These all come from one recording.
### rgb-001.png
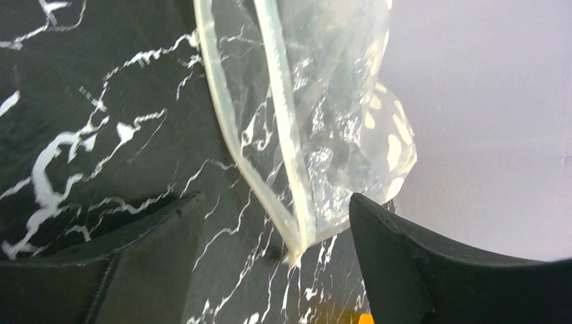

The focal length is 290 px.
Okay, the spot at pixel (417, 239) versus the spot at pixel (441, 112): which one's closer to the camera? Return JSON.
{"answer": "spot at pixel (417, 239)"}

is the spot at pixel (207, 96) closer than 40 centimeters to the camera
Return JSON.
{"answer": true}

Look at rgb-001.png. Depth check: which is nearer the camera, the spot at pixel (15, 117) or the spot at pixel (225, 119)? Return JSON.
{"answer": "spot at pixel (15, 117)"}

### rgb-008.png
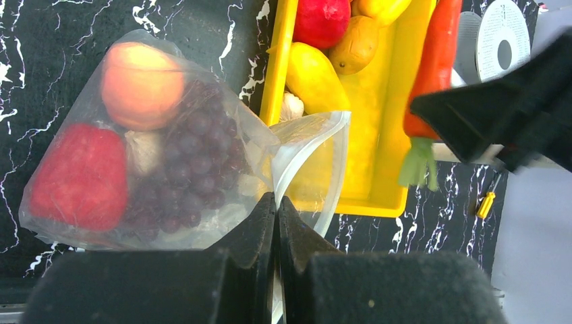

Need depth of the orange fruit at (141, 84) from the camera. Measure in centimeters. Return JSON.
{"answer_cm": 25.5}

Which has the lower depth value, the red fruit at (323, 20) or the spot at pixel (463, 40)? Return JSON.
{"answer": "red fruit at (323, 20)"}

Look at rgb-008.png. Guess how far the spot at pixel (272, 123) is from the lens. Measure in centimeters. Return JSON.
{"answer_cm": 31.7}

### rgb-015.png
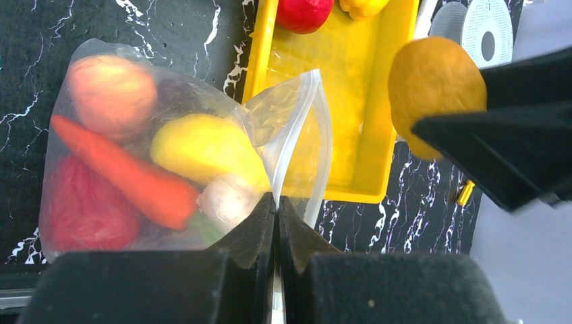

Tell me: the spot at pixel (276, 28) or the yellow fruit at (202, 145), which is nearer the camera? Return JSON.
{"answer": "yellow fruit at (202, 145)"}

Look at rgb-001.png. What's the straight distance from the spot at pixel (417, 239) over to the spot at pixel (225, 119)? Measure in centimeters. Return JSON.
{"answer_cm": 13.1}

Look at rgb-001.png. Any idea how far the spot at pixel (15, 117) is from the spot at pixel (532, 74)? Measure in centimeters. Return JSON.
{"answer_cm": 46.7}

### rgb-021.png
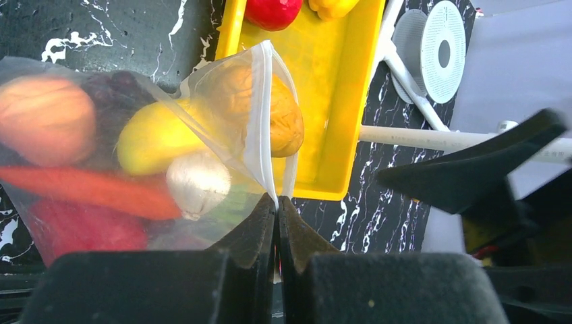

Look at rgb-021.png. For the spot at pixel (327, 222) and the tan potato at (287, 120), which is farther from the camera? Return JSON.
{"answer": "spot at pixel (327, 222)"}

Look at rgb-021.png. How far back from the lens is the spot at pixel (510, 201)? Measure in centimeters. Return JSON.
{"answer_cm": 19.6}

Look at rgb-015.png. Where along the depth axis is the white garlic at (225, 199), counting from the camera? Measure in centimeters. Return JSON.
{"answer_cm": 21.3}

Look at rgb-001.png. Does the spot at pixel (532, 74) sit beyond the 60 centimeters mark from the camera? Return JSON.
{"answer": false}

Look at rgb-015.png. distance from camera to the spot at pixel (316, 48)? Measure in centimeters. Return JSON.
{"answer_cm": 42.2}

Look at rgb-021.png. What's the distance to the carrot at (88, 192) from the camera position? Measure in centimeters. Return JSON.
{"answer_cm": 24.8}

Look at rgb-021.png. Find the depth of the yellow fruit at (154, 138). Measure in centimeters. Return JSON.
{"answer_cm": 22.5}

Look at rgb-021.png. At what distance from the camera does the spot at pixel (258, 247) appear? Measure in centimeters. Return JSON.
{"answer_cm": 8.0}

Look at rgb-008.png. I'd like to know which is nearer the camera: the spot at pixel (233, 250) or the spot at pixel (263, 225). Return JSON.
{"answer": "spot at pixel (233, 250)"}

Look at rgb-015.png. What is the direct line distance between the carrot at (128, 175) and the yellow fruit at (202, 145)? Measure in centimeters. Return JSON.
{"answer_cm": 7.1}

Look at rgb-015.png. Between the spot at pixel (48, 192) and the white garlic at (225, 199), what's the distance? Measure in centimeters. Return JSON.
{"answer_cm": 18.5}

